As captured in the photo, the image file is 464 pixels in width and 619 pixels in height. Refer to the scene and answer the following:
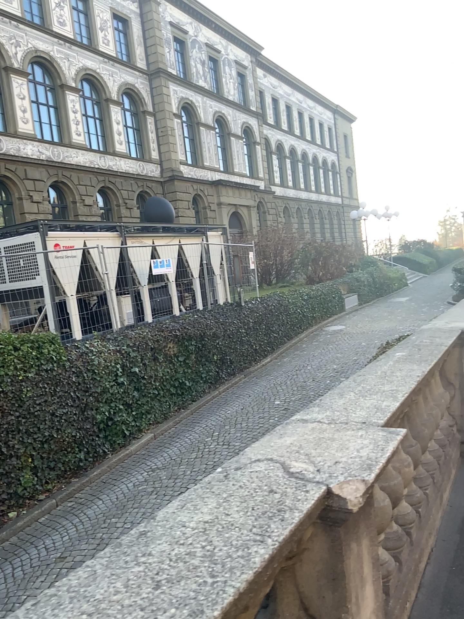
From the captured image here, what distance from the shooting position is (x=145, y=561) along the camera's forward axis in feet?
3.18

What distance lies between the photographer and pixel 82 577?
3.12ft

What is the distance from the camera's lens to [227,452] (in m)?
1.56

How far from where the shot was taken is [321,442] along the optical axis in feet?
5.14

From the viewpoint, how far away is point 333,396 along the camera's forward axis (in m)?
2.10

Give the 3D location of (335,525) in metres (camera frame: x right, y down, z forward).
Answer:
(0.29, 0.61, 1.41)

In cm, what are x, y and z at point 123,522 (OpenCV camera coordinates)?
(-25, 51, 118)

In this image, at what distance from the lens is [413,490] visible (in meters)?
2.87

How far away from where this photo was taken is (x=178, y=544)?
1.02 m

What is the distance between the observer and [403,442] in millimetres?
2877

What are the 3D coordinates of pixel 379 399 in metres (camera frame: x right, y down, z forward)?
(0.60, 0.39, 2.05)

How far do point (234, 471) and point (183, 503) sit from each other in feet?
0.66

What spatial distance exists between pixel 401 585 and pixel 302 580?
3.55ft

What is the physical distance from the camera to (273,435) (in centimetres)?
167
